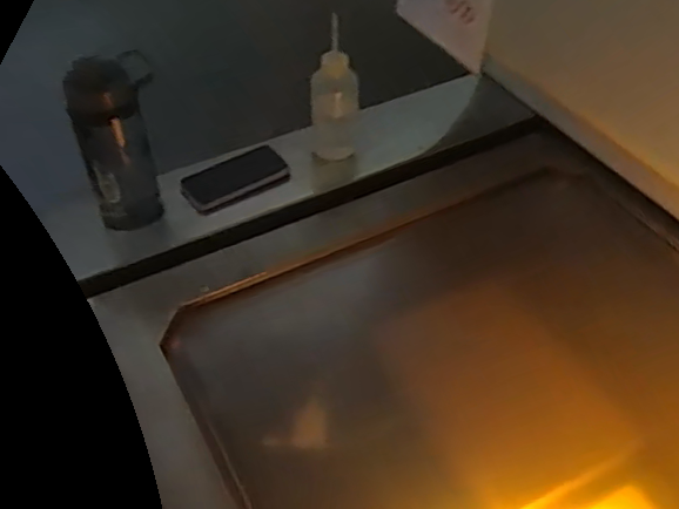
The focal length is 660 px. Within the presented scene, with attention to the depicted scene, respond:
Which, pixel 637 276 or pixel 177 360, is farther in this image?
pixel 637 276

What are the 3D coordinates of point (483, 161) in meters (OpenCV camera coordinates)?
(0.223, -0.145, 1.029)

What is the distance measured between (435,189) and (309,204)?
195 mm

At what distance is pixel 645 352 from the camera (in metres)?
0.997

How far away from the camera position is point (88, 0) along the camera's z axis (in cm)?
91.4

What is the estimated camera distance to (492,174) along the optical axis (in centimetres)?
101.2

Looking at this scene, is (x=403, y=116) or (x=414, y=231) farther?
(x=403, y=116)

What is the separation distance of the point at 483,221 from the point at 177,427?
0.514m

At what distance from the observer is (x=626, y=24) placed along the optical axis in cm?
68.5

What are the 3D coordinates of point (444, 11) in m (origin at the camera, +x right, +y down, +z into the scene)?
(0.137, -0.318, 0.865)

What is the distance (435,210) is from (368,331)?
20.4 centimetres

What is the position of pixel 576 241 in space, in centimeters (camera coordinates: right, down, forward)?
(34.8, -2.0, 97.7)

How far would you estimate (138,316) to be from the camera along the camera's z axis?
0.828m

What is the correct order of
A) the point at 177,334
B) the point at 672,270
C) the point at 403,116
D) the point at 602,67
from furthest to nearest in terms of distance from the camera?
the point at 403,116 → the point at 672,270 → the point at 177,334 → the point at 602,67

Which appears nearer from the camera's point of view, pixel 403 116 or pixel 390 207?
pixel 390 207

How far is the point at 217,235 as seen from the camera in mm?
897

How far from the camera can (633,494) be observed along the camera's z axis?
3.317ft

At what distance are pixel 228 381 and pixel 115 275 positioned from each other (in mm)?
216

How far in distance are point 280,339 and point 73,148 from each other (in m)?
0.379

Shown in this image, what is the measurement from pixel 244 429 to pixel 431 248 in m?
0.378

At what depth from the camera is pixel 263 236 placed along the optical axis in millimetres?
916

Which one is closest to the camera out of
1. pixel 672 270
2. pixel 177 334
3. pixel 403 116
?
pixel 177 334

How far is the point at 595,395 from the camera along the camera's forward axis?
101.6 cm
